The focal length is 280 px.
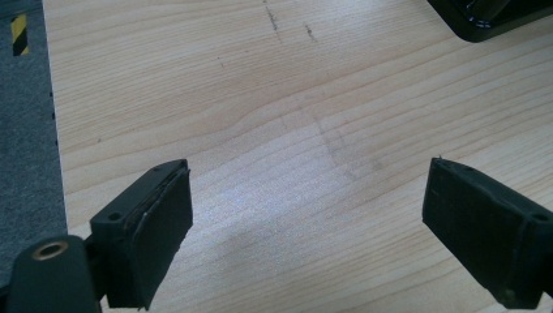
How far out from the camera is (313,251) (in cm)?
14.1

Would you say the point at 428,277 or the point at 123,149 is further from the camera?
the point at 123,149

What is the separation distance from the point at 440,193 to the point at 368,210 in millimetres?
61

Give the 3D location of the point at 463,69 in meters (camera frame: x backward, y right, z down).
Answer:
(-0.179, 0.119, -0.055)

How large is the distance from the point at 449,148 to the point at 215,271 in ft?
0.47

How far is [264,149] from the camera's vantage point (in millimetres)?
161

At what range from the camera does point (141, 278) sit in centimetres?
6.6

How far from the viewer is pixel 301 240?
14.3 centimetres

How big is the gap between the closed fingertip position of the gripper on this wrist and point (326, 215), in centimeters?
4.4

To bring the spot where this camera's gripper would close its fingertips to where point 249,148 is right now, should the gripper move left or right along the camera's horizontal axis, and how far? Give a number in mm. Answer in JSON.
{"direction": "left", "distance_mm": 25}

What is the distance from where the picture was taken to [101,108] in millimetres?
172

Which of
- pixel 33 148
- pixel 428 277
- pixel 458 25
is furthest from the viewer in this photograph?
pixel 33 148

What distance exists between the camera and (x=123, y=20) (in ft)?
0.65

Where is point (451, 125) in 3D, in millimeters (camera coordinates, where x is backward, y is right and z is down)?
(-165, 102, -18)

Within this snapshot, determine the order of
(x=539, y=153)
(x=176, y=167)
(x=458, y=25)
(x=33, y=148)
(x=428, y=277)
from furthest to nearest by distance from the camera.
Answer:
(x=33, y=148) > (x=458, y=25) > (x=539, y=153) > (x=428, y=277) > (x=176, y=167)

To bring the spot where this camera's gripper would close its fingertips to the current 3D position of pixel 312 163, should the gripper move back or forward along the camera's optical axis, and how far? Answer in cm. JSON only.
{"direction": "forward", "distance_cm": 4.4}

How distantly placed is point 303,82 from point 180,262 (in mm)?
123

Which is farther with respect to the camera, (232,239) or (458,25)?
(458,25)

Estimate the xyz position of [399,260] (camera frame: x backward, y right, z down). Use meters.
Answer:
(-0.139, 0.061, 0.051)

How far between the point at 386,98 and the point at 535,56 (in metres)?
0.10

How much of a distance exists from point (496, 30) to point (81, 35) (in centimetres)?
27.7

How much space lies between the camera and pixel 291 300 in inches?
5.24

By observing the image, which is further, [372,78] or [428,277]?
[372,78]

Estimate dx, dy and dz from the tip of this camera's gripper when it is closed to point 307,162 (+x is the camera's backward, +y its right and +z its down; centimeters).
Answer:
(-4.4, 0.7, -0.4)

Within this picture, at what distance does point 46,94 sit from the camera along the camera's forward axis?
0.85 meters

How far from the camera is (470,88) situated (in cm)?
17.4

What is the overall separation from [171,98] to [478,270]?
168 millimetres
